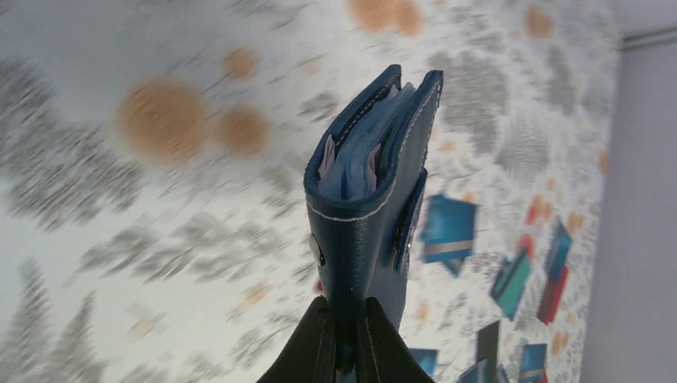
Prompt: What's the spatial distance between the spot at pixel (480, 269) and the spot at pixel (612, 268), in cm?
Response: As the crow flies, the spot at pixel (480, 269) to the spot at pixel (612, 268) is 50.0 centimeters.

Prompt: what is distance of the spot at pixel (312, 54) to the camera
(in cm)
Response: The estimated depth of the spot at pixel (312, 54) from the camera is 22.6 centimeters.

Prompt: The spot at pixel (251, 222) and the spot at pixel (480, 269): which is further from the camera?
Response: Of the pair the spot at pixel (251, 222) and the spot at pixel (480, 269), the one farther out is the spot at pixel (480, 269).

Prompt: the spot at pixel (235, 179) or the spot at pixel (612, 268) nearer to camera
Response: From the camera's viewpoint, the closer of the spot at pixel (235, 179) and the spot at pixel (612, 268) is the spot at pixel (235, 179).

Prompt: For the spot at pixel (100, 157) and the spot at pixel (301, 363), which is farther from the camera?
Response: Out of the spot at pixel (100, 157) and the spot at pixel (301, 363), the one further from the camera is the spot at pixel (100, 157).

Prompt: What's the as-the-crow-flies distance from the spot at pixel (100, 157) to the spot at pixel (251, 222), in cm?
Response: Between the spot at pixel (100, 157) and the spot at pixel (251, 222), the distance is 8.3 centimeters.

